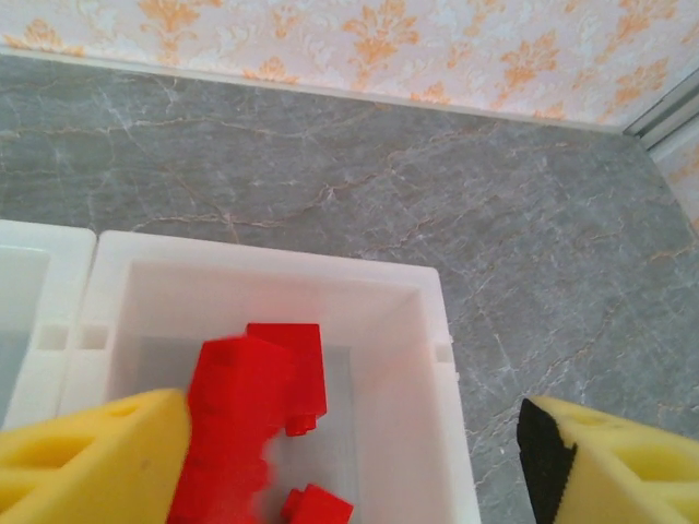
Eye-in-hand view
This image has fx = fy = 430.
Depth reading at point column 122, row 460?
a: 1.3 inches
b: 2.9 inches
b

Depth reading at point column 611, row 100?
a: 25.7 inches
b: 16.9 inches
b

Depth reading at point column 20, row 460?
a: 1.3 inches
b: 0.3 inches
c: 2.8 inches
d: 0.6 inches
c

Depth reading at point column 516, row 25?
a: 12.9 inches
b: 8.6 inches
a

Depth reading at point column 476, row 334?
a: 19.0 inches
b: 10.2 inches
c: 35.5 inches
b

Depth reading at point column 397, row 465?
a: 8.9 inches
b: 6.4 inches
b

